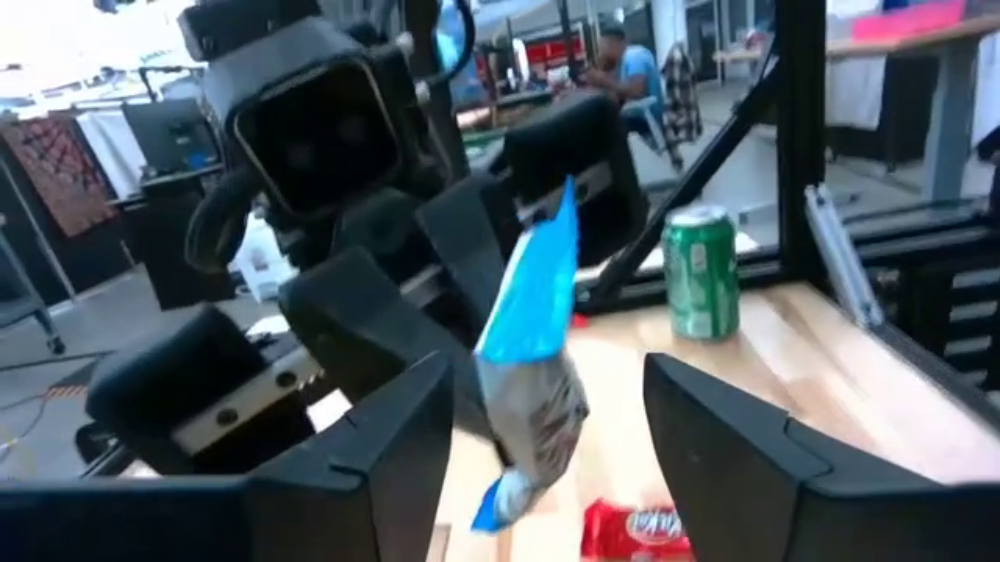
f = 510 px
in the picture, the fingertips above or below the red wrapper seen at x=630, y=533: above
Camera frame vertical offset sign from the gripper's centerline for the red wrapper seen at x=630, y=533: down
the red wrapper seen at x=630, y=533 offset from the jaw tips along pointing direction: 132 mm
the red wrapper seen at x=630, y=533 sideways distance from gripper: 63 mm to the right
